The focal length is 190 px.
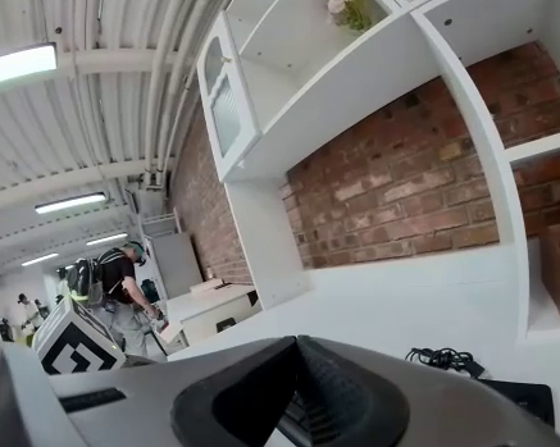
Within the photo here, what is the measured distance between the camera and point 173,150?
258.9cm

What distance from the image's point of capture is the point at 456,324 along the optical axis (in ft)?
0.747

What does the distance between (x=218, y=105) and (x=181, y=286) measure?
236.8 centimetres

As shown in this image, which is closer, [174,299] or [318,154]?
[318,154]

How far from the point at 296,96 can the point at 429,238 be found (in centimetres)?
51.5

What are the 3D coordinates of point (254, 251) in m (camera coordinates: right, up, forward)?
(-0.097, -0.105, 0.718)

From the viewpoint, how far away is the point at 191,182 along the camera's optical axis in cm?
224.0

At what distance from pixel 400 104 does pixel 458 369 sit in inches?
25.14

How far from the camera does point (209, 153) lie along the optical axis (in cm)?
163.7

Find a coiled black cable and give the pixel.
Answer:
(444, 359)

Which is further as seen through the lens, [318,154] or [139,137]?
[139,137]

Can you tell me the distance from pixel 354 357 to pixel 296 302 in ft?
2.078

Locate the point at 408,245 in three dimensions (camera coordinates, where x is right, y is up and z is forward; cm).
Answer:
(39.5, -6.2, 52.2)

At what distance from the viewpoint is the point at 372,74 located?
0.326m

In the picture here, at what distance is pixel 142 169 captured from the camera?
2892mm

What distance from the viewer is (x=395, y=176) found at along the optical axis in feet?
1.722

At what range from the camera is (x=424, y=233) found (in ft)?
1.564
